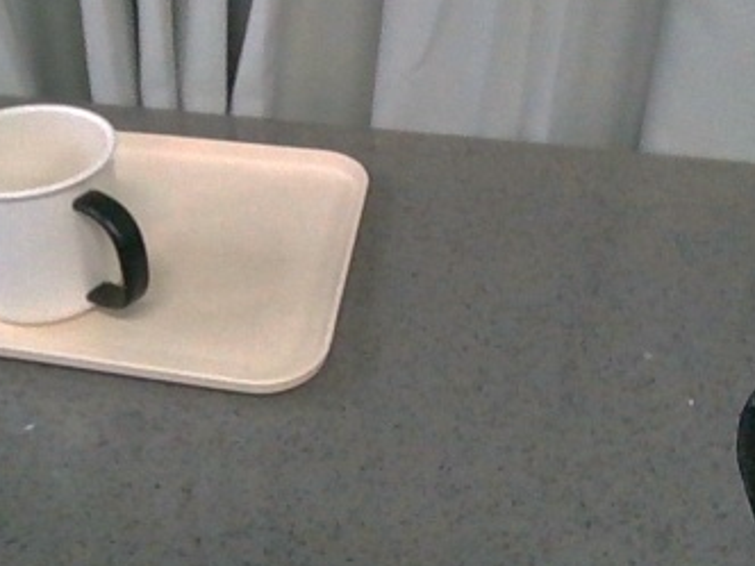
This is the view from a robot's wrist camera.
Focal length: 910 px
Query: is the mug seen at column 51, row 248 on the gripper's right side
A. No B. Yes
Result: A
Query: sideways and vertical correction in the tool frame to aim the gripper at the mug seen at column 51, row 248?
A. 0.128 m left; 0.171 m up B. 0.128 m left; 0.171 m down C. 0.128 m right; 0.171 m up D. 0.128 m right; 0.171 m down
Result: B
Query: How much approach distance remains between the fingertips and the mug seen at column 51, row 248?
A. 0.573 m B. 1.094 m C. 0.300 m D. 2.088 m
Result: C
